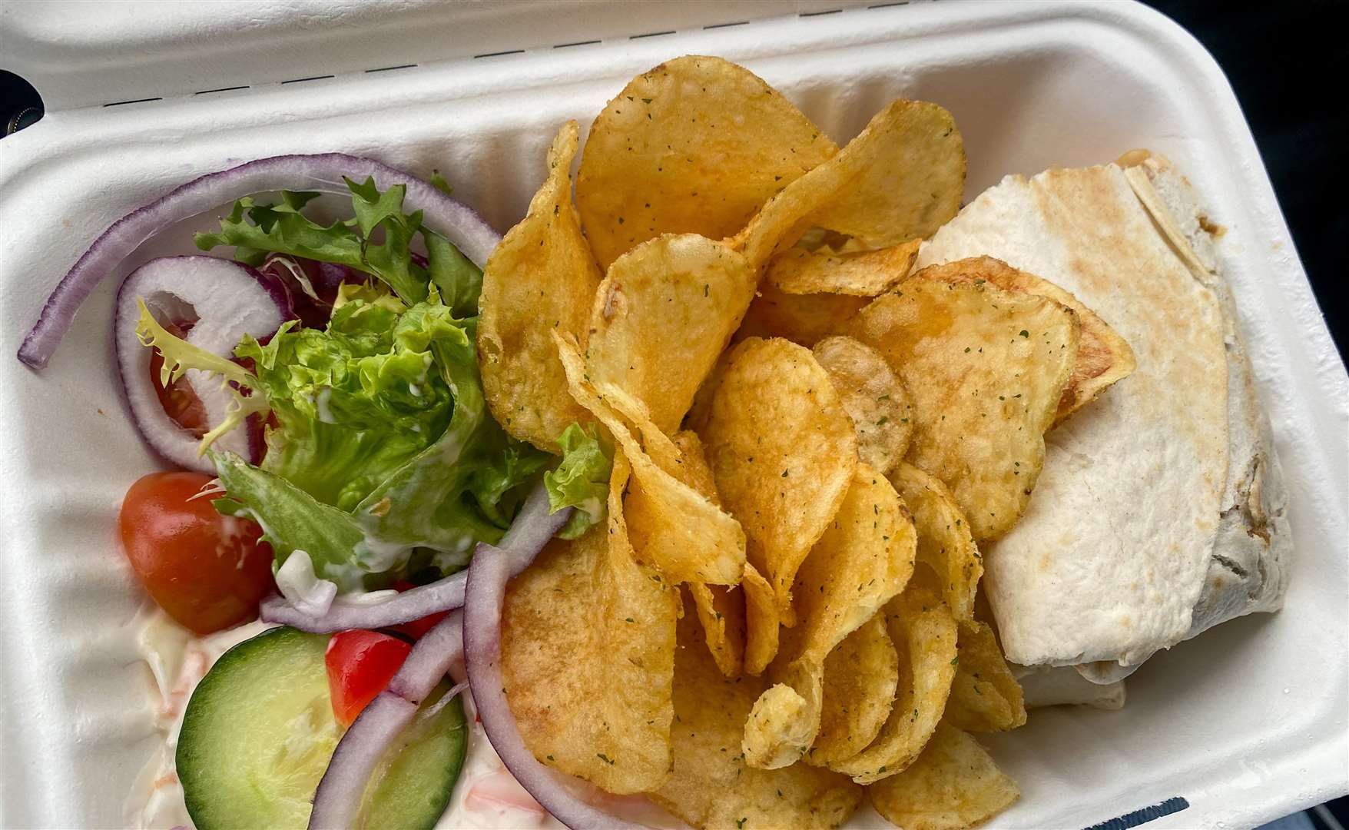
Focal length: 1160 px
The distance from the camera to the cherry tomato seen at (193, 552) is 19.7 centimeters.
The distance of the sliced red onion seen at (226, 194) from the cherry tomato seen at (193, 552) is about 6.2 centimeters.
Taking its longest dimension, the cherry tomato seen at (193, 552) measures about 3.1 centimeters.
